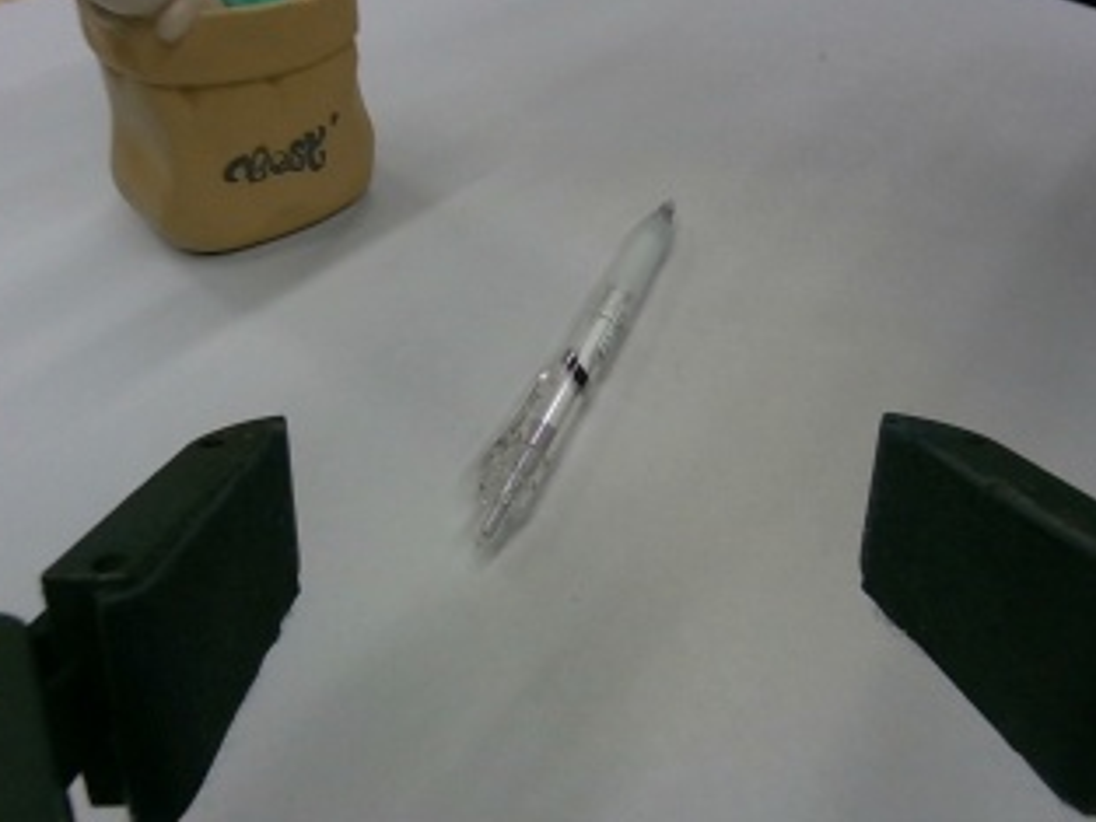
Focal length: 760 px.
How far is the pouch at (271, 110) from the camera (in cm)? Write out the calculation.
Physical span ≈ 7.5 cm
Opposite edges: (112, 131), (362, 99)
Apparent span = √((362 - 112)² + (131 - 99)²) = 252 px
Distance = focal length × physical span / apparent span = 760 × 7.5 / 252 = 22.6 cm
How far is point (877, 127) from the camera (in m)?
0.323
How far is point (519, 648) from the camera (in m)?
0.178
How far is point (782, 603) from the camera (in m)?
0.189
